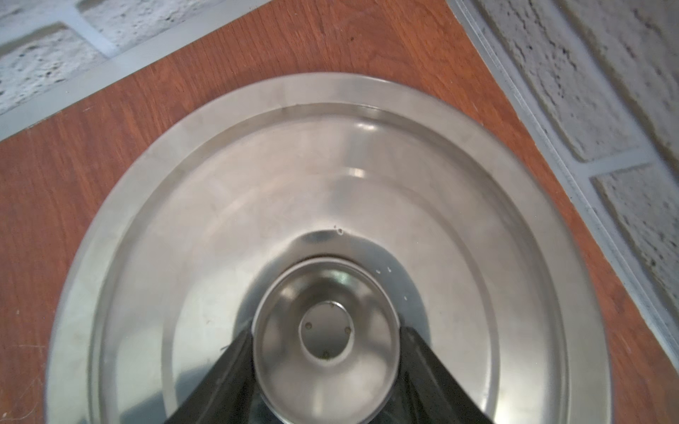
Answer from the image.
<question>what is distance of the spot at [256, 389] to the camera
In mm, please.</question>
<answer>84</answer>
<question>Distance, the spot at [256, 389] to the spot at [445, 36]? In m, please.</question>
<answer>0.214</answer>
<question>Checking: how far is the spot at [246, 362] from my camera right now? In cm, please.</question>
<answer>7.8</answer>
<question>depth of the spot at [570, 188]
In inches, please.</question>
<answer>7.1</answer>
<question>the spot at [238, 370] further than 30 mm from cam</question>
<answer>Yes.</answer>
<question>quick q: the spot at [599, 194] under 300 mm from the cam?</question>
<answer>Yes.</answer>
